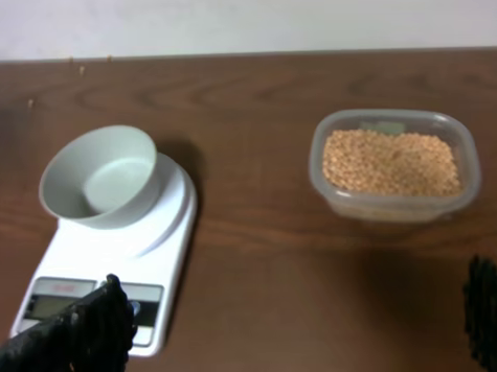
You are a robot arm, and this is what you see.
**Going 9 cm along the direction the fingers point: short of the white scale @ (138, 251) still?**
Yes.

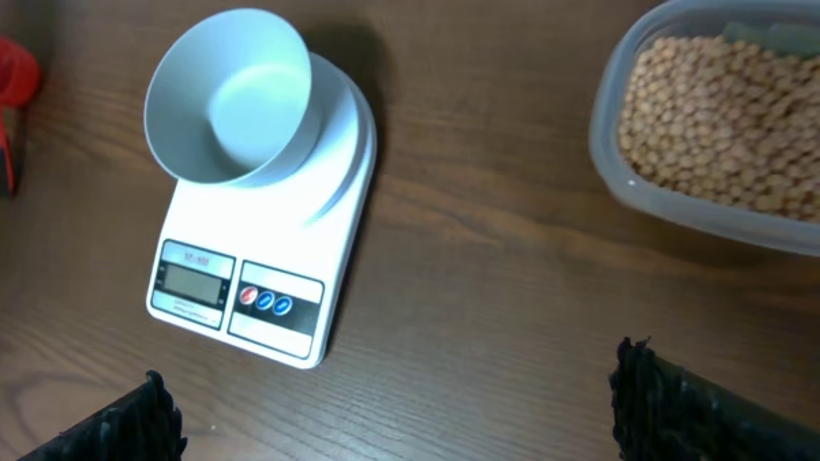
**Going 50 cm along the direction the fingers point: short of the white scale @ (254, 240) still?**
No.

